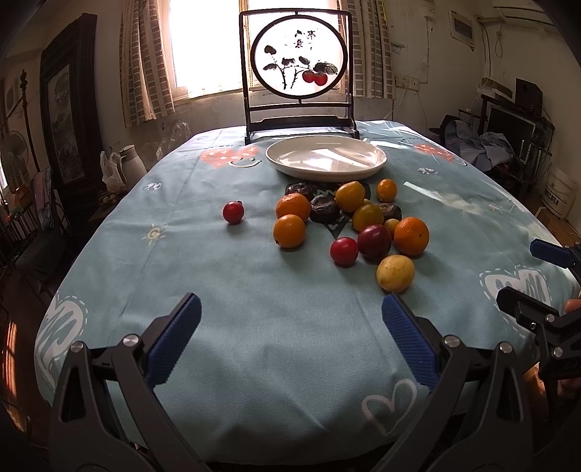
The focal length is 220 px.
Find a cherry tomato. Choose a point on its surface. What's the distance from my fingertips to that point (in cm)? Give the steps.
Where the fingertips would meet: pixel (290, 288), depth: about 13.1 cm
Cherry tomato: pixel (344, 251), depth: about 22.8 cm
Ahead = object depth - fingertip depth = 22.8 - 13.1 = 9.7 cm
Right of the fingertips: about 5.6 cm
Down from the fingertips: about -1.3 cm
Distance = sqrt(ahead^2 + right^2 + down^2) = sqrt(9.7^2 + 5.6^2 + (-1.3)^2) = 11.3 cm
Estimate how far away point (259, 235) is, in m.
0.287
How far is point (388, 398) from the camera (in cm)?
11.1
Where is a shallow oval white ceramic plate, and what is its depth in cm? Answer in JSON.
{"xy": [319, 158], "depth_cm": 48.7}
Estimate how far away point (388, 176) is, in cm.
41.0
